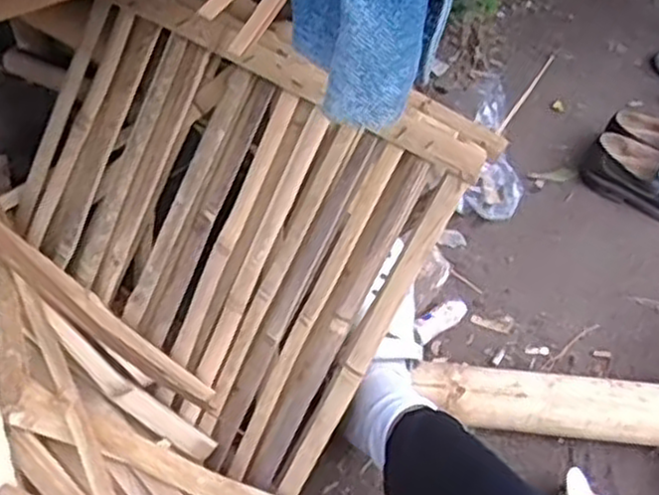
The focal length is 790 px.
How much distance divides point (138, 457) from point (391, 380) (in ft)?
0.908

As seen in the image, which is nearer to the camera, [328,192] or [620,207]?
[328,192]

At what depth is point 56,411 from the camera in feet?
2.873

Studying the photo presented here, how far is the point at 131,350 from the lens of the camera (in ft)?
2.952

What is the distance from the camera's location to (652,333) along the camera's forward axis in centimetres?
113.9

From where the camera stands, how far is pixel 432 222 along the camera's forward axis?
78.2 cm

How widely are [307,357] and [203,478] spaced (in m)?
0.163

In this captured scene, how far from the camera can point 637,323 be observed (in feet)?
3.754

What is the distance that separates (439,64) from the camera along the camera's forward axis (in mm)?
1537

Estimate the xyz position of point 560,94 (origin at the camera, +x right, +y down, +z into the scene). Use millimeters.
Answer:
(450, -298, 1511)

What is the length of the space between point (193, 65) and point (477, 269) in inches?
21.93

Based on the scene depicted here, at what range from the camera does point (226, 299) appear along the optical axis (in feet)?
2.897

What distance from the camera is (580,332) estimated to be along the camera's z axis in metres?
1.129

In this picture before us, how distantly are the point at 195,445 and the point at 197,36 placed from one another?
0.449 m

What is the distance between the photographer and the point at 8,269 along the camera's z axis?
0.971 m

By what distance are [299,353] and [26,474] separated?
0.303m

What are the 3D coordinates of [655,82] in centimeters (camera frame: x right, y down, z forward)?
(65.0, -33.0, 153.3)

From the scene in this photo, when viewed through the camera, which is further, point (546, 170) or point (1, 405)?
point (546, 170)

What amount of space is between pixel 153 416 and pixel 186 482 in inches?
3.48

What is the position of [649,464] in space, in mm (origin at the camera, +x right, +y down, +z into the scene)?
(402, 273, 973)

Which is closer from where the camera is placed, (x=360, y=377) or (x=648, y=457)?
(x=360, y=377)

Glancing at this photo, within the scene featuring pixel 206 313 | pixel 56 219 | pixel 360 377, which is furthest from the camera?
pixel 56 219

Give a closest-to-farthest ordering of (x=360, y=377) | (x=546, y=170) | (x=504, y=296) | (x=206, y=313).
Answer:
1. (x=360, y=377)
2. (x=206, y=313)
3. (x=504, y=296)
4. (x=546, y=170)
